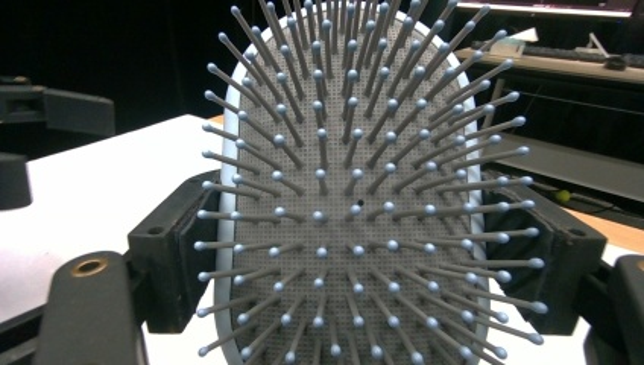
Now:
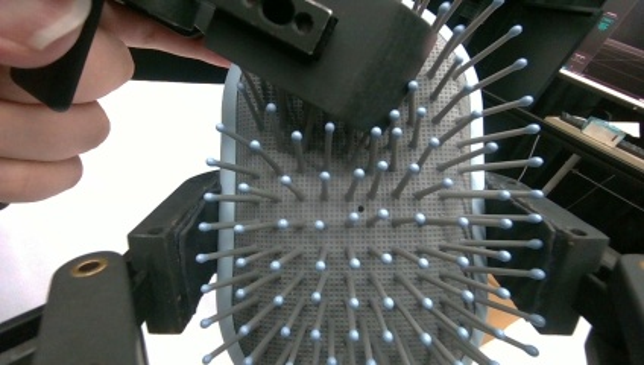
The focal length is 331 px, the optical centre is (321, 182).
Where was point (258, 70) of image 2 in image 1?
moved
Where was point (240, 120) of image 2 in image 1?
moved
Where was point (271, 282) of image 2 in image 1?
moved
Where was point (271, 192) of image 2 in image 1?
moved
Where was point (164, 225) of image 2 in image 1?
on the gripper
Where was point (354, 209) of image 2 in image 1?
moved
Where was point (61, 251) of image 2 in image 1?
out of view
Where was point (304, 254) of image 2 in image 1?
moved
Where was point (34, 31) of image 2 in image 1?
out of view
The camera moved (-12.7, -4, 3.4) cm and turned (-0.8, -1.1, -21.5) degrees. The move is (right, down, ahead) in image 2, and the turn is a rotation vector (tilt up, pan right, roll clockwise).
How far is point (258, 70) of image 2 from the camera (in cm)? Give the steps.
Same point in image 1: it moved, so can't triangulate
Estimated depth ~ 6.6 cm
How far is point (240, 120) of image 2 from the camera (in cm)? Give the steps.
Same point in image 1: it moved, so can't triangulate
Estimated depth ~ 8.5 cm
